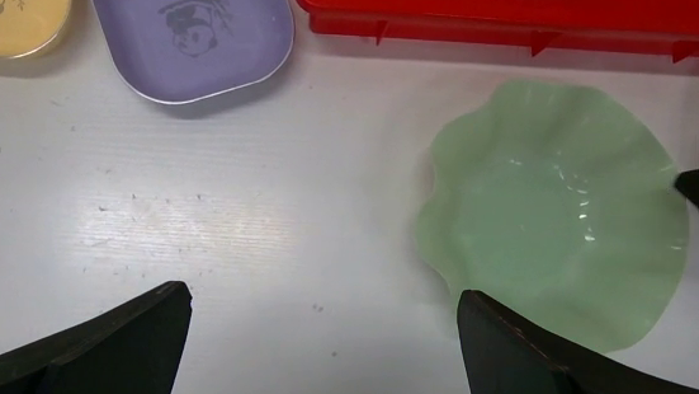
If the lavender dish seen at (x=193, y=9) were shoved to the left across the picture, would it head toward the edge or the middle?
the edge
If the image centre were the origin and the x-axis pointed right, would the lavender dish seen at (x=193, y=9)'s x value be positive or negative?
negative
